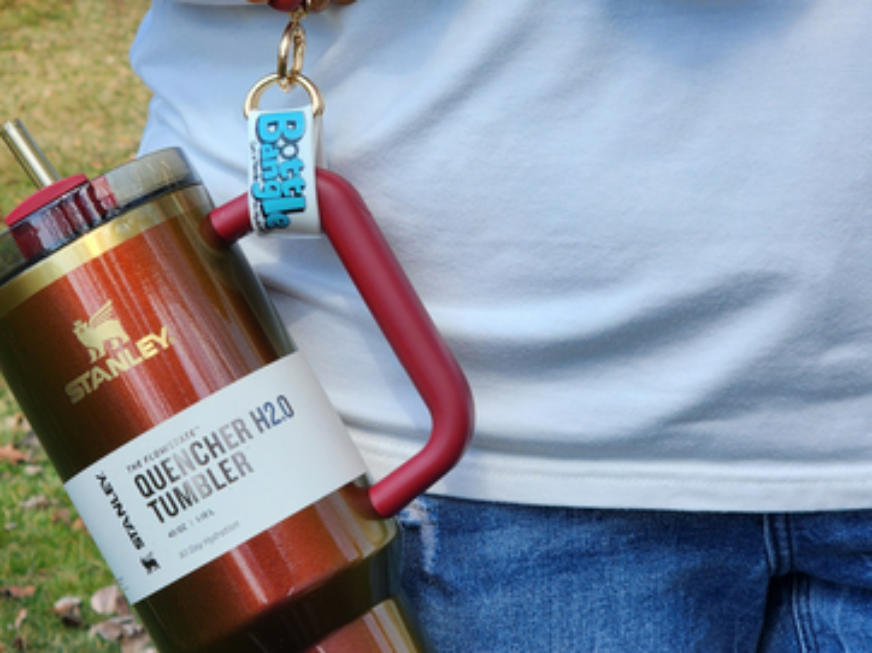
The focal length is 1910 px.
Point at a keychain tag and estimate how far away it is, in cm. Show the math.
Position in the image: (285, 167)
Endpoints: (273, 80), (285, 230)
Size in the image = √((285 − 273)² + (230 − 80)²) = 150 px
True size ≈ 5.5 cm
Distance from the camera = focal length × true size / size in the image = 1910 × 5.5 / 150 = 70.0 cm
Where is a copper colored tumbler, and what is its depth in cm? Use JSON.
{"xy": [172, 475], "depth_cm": 67.4}
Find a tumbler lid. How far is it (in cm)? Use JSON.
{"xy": [66, 218], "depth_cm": 68.7}
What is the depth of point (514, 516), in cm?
74.5
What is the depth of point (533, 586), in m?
0.748
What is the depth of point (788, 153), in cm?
68.7
